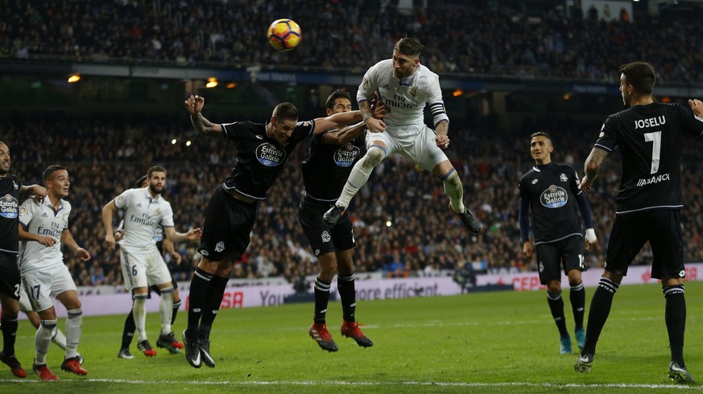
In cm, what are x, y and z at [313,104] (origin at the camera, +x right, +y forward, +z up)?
(-183, 4056, 446)

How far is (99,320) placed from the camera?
948 inches

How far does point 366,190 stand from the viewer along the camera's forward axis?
3691cm

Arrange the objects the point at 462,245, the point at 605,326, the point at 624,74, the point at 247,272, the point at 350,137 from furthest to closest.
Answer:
1. the point at 462,245
2. the point at 247,272
3. the point at 605,326
4. the point at 350,137
5. the point at 624,74

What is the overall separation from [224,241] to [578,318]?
5.27 metres

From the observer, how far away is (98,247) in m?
28.9

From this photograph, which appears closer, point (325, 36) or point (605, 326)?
point (605, 326)

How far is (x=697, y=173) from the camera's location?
4406 cm

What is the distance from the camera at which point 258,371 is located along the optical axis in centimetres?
1058

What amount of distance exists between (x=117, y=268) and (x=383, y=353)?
1779cm

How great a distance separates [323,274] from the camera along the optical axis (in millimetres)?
10414

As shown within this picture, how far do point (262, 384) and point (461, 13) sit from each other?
35586 mm

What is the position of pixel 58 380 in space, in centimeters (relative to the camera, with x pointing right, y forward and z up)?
(-354, 1014, -222)

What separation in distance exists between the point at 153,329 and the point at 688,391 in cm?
1524

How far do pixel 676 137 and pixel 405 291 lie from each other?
24.2 metres

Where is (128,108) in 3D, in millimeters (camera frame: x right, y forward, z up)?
(-9999, 37594, 3953)

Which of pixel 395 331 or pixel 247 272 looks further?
pixel 247 272

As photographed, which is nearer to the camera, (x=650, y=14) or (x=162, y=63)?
(x=162, y=63)

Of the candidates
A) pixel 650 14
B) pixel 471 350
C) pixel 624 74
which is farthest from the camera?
pixel 650 14

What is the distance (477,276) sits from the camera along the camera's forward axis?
33438 millimetres

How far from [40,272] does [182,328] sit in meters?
9.07

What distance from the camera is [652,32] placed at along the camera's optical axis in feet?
149

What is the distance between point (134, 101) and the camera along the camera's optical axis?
124 feet
